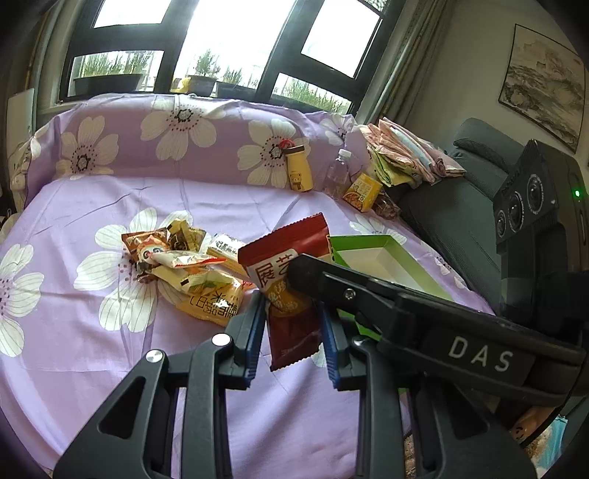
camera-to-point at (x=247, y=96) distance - 1.098 m.
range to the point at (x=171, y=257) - 0.243 m.
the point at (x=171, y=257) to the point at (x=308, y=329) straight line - 0.200 m.
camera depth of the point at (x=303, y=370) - 0.240 m.
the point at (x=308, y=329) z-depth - 0.123 m.
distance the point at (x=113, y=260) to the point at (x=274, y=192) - 0.436 m.
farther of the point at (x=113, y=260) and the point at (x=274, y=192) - The point at (x=274, y=192).
